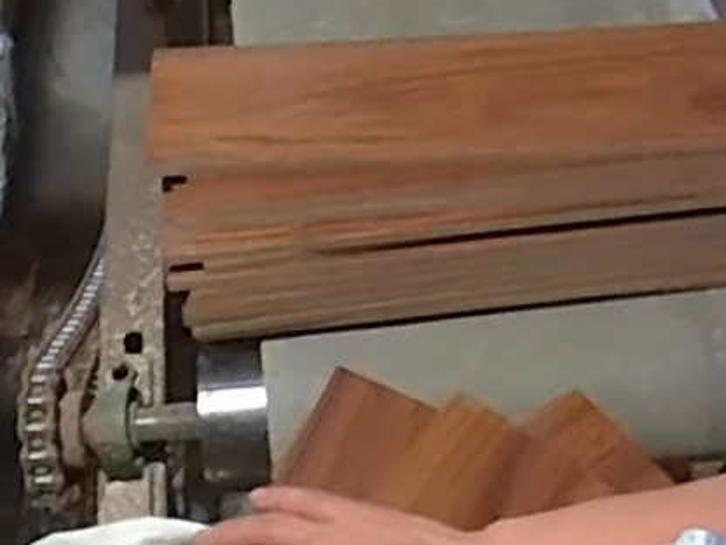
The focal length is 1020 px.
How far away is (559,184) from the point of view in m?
0.681

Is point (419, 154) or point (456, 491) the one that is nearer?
point (456, 491)

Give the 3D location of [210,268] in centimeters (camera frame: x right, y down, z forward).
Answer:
(-10.0, -0.3, 66.0)

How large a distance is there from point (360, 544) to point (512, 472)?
4.84 inches

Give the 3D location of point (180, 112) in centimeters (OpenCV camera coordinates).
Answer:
(-12.5, -10.9, 68.8)

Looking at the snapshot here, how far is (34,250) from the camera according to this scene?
1629 millimetres

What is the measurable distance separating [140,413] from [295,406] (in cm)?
13.5

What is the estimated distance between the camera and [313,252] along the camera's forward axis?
67.2cm

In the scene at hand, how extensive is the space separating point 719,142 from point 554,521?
32.5cm

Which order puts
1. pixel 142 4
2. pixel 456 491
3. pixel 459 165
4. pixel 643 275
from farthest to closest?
pixel 142 4
pixel 643 275
pixel 459 165
pixel 456 491

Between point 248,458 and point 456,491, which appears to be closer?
point 456,491

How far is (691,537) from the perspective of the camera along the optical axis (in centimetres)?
35.0

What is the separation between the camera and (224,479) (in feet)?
2.326

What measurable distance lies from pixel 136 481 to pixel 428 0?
52.8 cm

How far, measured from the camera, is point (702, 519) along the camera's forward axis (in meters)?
0.476

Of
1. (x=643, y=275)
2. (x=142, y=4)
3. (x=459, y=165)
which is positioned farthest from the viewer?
(x=142, y=4)

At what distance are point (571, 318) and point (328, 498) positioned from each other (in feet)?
0.926

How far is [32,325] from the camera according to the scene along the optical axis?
1505 millimetres

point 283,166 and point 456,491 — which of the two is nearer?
point 456,491

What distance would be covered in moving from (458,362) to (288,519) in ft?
0.765

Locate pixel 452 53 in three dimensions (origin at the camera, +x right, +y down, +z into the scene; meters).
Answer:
(0.064, -0.157, 0.739)

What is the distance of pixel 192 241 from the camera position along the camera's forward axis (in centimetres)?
65.7

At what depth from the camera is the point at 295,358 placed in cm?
70.7
